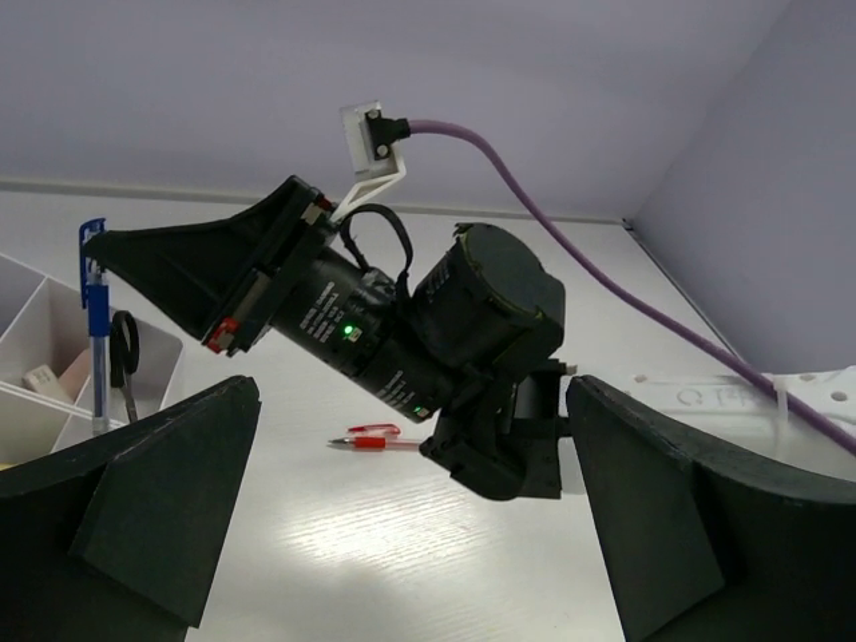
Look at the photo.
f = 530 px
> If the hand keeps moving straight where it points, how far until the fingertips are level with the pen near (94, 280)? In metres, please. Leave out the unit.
0.109
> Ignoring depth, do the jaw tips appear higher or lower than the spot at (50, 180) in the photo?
lower
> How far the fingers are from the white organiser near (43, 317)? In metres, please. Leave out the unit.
0.361
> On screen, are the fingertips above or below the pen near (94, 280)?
below
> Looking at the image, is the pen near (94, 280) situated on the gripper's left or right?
left
